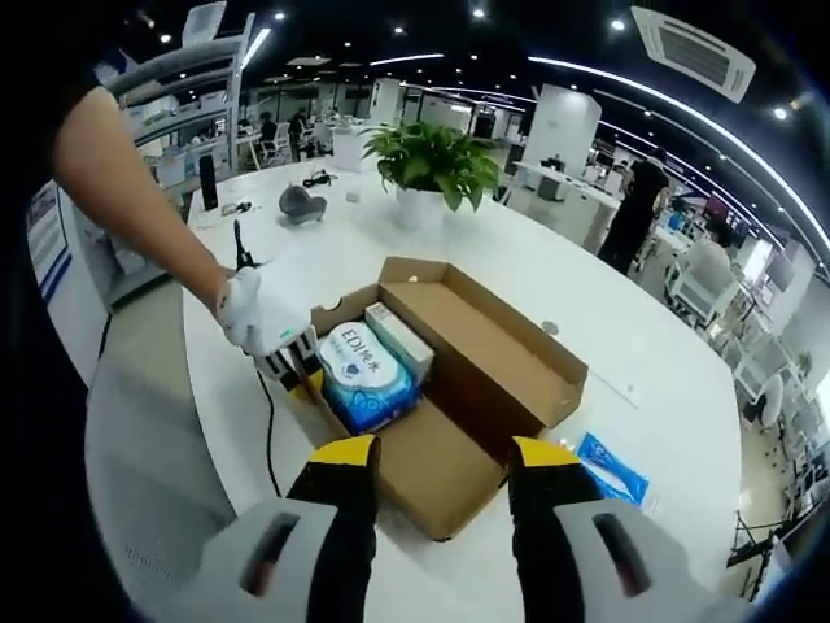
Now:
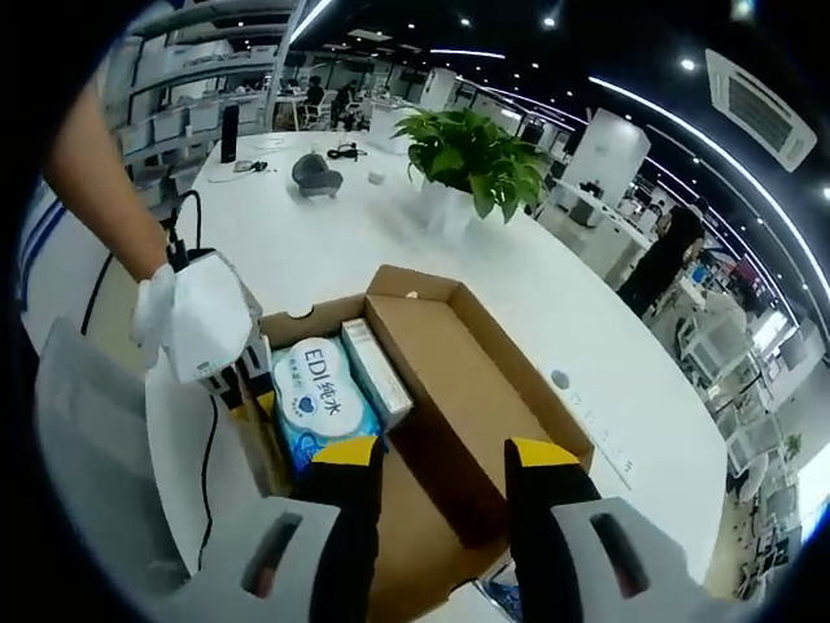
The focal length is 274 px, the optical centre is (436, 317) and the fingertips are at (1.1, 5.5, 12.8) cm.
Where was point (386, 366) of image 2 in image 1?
[407, 331]
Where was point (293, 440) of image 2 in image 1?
[347, 398]
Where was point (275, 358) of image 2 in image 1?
[319, 343]
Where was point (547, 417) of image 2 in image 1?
[545, 355]
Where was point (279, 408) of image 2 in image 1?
[330, 378]
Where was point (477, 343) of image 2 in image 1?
[474, 308]
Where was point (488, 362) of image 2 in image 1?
[486, 321]
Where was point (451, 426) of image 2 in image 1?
[473, 363]
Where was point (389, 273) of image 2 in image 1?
[393, 263]
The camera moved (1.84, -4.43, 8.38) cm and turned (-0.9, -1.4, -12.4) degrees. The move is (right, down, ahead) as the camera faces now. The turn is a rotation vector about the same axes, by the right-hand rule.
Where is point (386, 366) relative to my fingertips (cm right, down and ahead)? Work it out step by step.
Match in image 1: (407, 331)
Lens distortion: small
Without the rotation = (407, 331) rotated by (0.9, 1.4, 12.4) degrees = (412, 321)
Shift in y = 321 − 366 = -45 px
Pixels from centre = 321 − 317 = 4 px
Depth = (focal length × move down − pixels from centre × move ahead) ÷ shift = (274 × (-4.43) − 4 × 8.38) ÷ (-45) = (-1213.82 − 33.52) ÷ (-45) = -1247.34 ÷ (-45) = 27.7 cm
Right of the camera ≈ -5.2 cm
Down from the camera ≈ 5.1 cm
Offset = (right, down, depth) − fingertips = (-5.2, 5.1, 27.7) − (1.1, 5.5, 12.8) = (-6.3, -0.4, 14.9) cm
Between the fingers? no
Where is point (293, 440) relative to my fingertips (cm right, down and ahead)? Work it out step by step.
Match in image 1: (347, 398)
Lens distortion: too large to triangulate
Depth by eye ≈ 19.6 cm
Right of the camera ≈ -12.3 cm
Down from the camera ≈ 10.7 cm
Offset = (right, down, depth) − fingertips = (-12.3, 10.7, 19.6) − (1.1, 5.5, 12.8) = (-13.4, 5.2, 6.8) cm
Between the fingers? no
